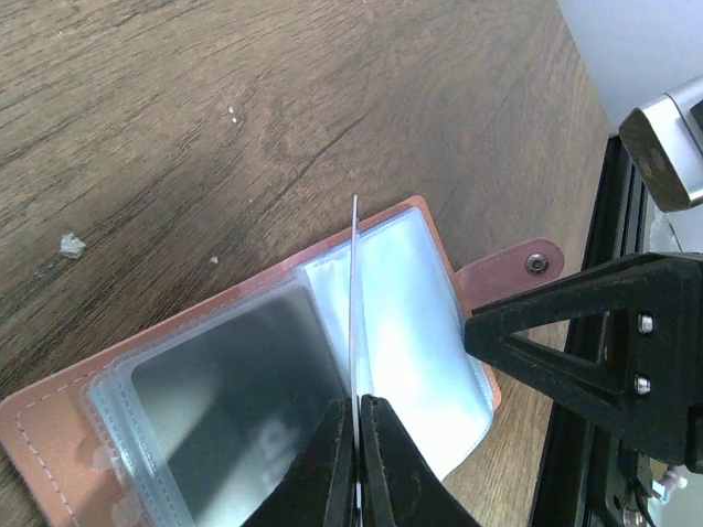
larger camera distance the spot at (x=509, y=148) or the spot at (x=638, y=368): the spot at (x=509, y=148)
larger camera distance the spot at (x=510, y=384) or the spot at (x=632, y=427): the spot at (x=510, y=384)
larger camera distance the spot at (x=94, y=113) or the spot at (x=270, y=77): the spot at (x=270, y=77)
